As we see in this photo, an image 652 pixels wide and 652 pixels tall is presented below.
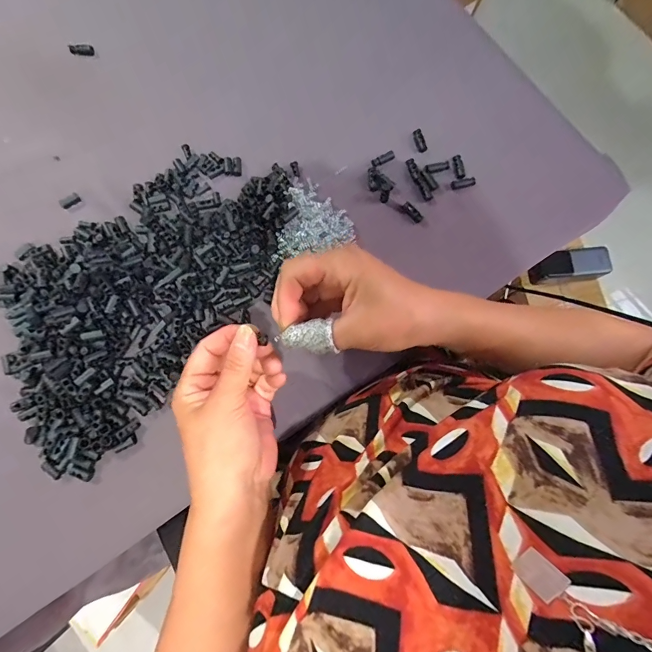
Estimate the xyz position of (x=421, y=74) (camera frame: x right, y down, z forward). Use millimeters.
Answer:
(145, -383, 552)

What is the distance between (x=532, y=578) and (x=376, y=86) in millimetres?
653

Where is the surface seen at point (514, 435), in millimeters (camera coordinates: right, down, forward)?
(107, 62, 206)

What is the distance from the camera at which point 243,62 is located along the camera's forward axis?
0.51 metres

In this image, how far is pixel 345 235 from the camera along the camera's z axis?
0.36 m

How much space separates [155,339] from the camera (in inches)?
13.41

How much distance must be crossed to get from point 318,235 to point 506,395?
0.22 metres

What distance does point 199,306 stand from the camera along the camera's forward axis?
343mm

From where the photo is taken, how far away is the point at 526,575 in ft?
0.57

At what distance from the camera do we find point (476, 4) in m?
0.79

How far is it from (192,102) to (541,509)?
64.5cm

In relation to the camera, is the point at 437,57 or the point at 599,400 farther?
the point at 437,57

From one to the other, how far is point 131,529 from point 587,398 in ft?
1.69

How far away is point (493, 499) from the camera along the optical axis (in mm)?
196

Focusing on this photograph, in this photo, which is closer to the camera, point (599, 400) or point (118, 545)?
point (599, 400)

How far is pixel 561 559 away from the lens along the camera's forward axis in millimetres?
171

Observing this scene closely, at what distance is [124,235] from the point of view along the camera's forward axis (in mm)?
359

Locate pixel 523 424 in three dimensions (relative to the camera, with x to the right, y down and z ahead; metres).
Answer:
(0.114, 0.056, 0.209)

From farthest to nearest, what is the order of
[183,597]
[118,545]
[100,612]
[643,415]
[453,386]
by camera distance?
1. [100,612]
2. [118,545]
3. [453,386]
4. [183,597]
5. [643,415]

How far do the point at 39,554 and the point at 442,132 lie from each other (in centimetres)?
77.3

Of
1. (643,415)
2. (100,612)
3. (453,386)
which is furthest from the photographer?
(100,612)

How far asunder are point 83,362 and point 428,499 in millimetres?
305

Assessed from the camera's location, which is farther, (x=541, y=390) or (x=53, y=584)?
(x=53, y=584)
